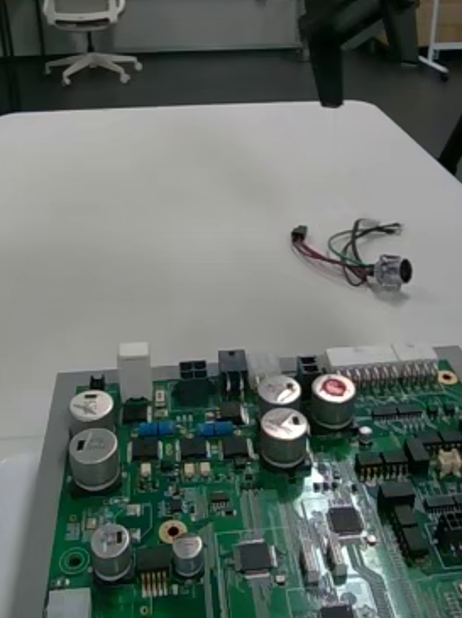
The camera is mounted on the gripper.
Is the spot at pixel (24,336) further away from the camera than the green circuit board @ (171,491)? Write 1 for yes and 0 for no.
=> 1
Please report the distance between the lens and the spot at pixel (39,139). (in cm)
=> 109.0
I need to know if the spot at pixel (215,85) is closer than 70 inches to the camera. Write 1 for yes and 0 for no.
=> 0
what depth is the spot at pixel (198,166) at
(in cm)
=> 96.7
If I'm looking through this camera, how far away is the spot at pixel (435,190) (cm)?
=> 88.2
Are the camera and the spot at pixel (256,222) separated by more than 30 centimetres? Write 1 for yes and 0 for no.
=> 1
